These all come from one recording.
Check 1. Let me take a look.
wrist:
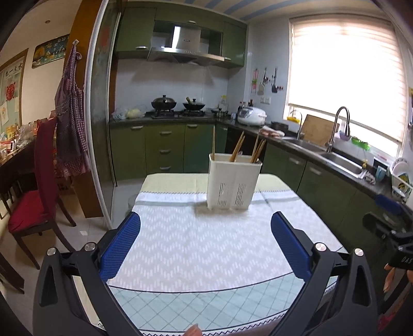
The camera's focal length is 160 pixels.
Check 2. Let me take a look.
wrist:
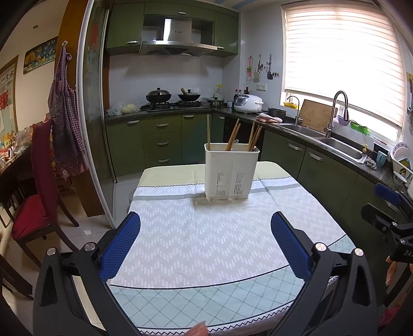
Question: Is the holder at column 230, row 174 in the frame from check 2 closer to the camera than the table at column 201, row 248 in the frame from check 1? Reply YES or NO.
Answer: NO

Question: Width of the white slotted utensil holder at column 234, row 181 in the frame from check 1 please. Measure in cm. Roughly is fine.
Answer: 14

